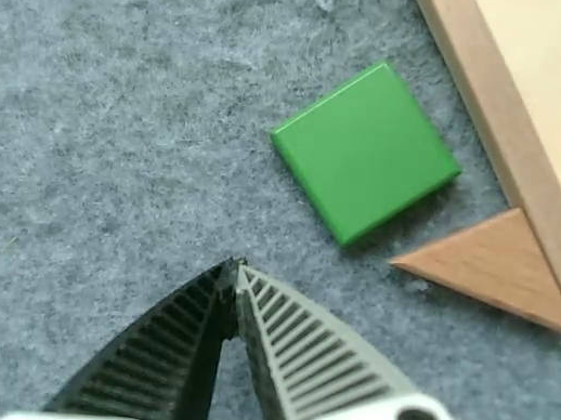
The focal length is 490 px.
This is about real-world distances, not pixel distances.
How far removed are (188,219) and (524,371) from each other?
3.77 inches

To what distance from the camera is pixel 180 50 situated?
0.445 feet

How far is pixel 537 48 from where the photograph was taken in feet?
0.419

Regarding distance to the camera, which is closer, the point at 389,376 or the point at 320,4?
the point at 389,376

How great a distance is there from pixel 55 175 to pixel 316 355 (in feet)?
0.300

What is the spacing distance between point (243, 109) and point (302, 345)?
0.225 feet

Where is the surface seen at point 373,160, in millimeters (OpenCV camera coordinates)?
(23, -12, 123)

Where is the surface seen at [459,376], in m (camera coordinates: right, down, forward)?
(0.046, 0.043, 0.129)

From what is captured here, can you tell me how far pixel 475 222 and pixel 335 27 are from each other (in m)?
0.064

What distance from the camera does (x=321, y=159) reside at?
12.3 cm

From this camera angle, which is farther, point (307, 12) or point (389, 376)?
point (307, 12)

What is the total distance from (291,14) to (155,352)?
9.4cm

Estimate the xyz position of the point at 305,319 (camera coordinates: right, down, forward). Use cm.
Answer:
(0.5, 2.2, 10.1)

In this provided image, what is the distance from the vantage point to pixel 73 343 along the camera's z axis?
13.6 centimetres

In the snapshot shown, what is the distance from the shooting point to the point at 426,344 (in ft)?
0.426

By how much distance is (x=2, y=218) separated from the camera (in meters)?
0.137

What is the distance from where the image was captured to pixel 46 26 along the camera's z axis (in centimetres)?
13.8

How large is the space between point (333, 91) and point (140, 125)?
54mm

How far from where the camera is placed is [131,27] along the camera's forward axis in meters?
0.137

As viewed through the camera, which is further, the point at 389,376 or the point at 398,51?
the point at 398,51

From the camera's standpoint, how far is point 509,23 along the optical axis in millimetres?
128
